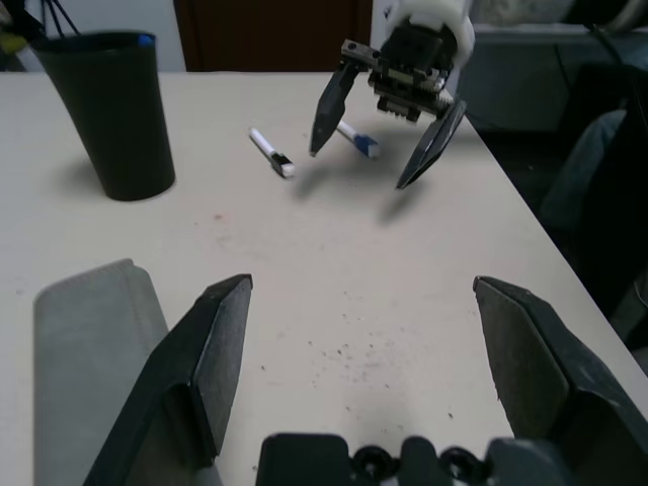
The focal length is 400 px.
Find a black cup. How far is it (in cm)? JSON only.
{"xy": [102, 73], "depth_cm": 25.6}
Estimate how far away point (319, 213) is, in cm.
31.1
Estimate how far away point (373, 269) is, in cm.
25.9
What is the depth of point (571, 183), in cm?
134.9
